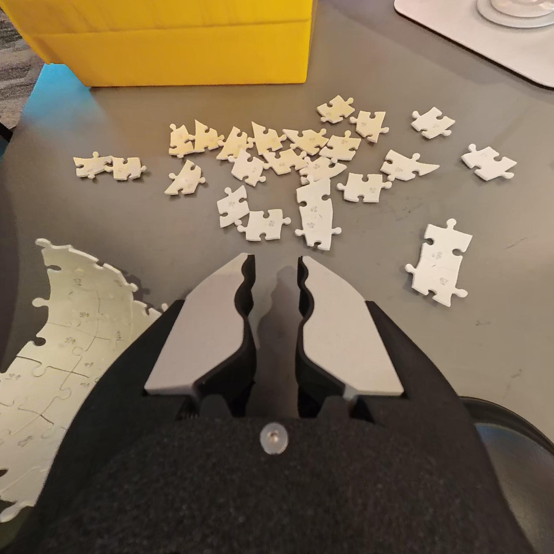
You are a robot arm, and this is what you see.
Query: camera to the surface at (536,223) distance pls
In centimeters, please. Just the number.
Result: 16.5
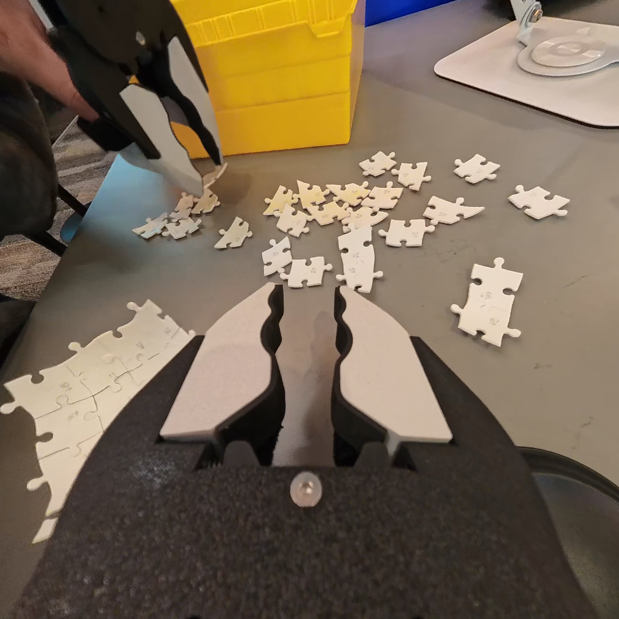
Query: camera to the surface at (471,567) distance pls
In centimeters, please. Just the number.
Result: 4.1
